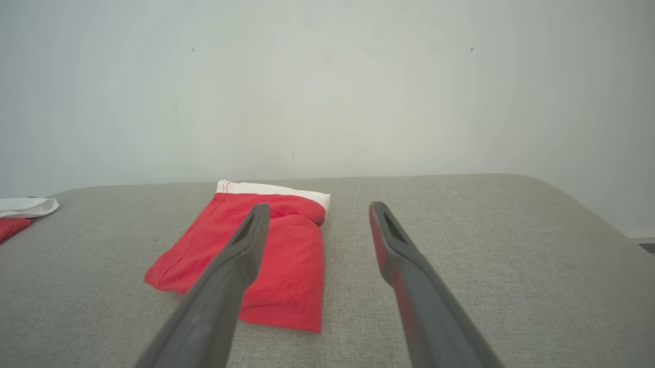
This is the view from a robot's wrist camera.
> Tell me how far into the scene the point at column 336, row 229 sits, measured from the camera.
12.6 inches
> How far off is the point at column 389, row 194 from whoever took this picture?
15.6 inches
> What is the distance between the camera and the point at column 573, row 54?
18.4 inches
> Is it the point at column 63, row 354 or the point at column 277, row 89 that's closer to the camera?
The point at column 63, row 354
> Judging from the image, how far is the point at column 63, row 354 from the point at column 336, row 229?
11.5 inches
> Compute the depth of the point at column 101, row 19 in camera coordinates.
20.3 inches
